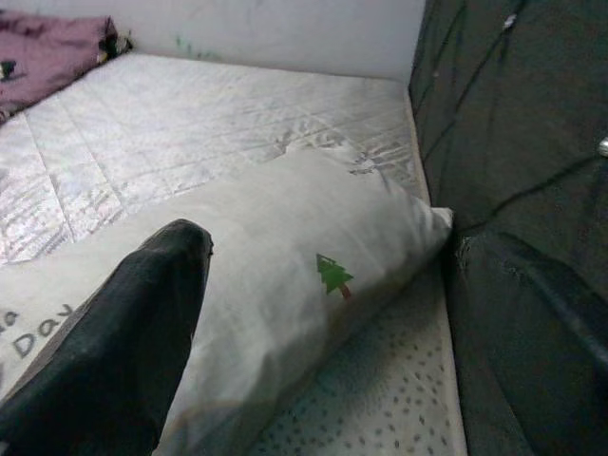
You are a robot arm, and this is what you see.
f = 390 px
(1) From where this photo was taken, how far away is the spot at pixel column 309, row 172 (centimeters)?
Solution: 57.4
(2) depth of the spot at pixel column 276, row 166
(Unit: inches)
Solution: 23.4
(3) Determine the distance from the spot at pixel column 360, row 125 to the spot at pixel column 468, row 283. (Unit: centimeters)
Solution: 99.3
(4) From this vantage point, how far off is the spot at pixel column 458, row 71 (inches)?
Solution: 27.2
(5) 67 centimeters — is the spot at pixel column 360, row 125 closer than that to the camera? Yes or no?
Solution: No.
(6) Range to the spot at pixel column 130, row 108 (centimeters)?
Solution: 106.5
